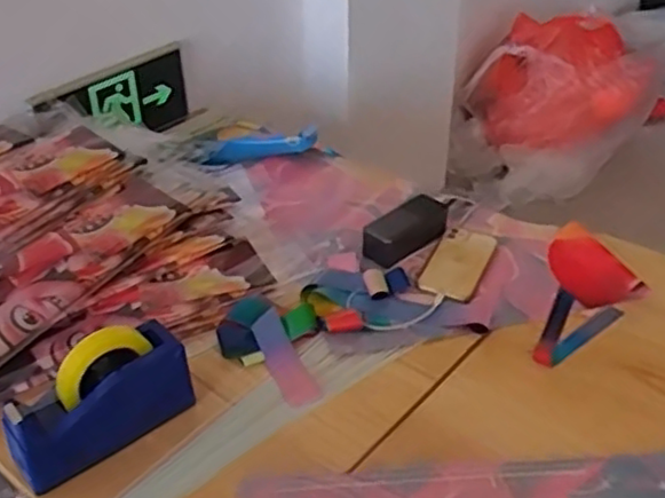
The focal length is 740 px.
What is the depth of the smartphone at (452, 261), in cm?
105.2
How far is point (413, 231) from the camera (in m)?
1.081
